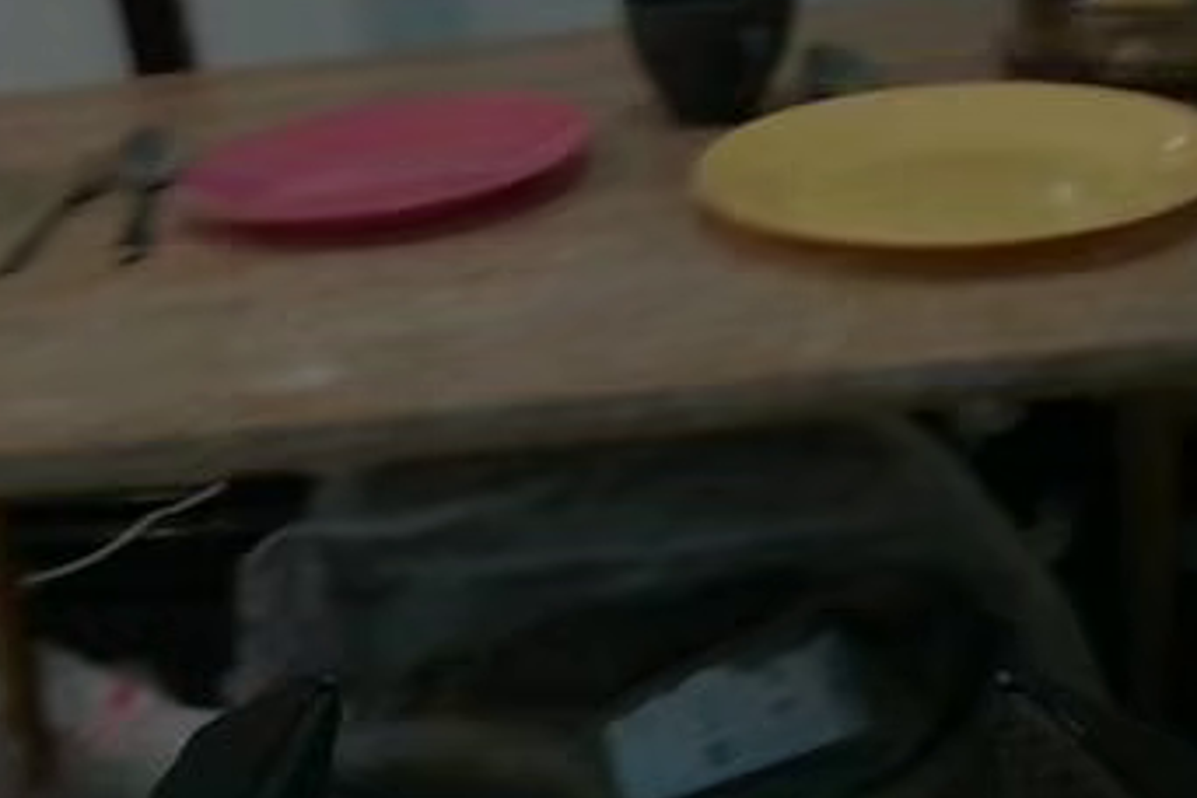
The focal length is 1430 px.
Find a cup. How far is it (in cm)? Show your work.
Position in the image: (708, 36)
Endpoints: (635, 50), (785, 50)
Apparent span = 785 − 635 = 150 px
Physical span ≈ 7.6 cm
Distance = focal length × physical span ÷ apparent span = 1430 × 7.6 ÷ 150 = 72.5 cm
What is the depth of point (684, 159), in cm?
69.4
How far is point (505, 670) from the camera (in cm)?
81.9
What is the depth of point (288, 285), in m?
0.598
